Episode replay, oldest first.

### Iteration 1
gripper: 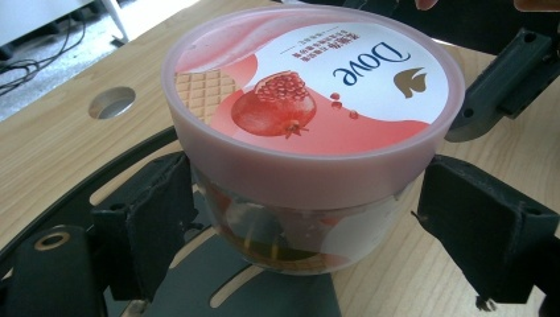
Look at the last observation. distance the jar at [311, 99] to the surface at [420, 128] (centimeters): 2.7

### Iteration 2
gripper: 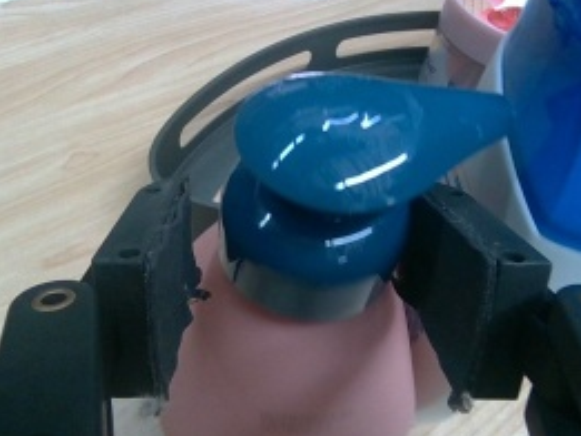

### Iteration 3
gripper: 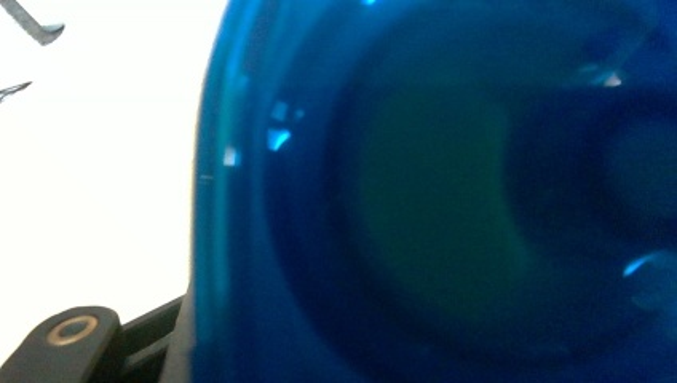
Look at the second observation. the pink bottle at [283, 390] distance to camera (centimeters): 11.7
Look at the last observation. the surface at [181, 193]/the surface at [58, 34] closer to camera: surface at [181, 193]
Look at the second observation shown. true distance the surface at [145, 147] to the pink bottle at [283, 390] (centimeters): 19.4
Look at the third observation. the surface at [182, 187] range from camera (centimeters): 20.1
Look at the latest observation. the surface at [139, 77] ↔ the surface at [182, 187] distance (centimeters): 8.2
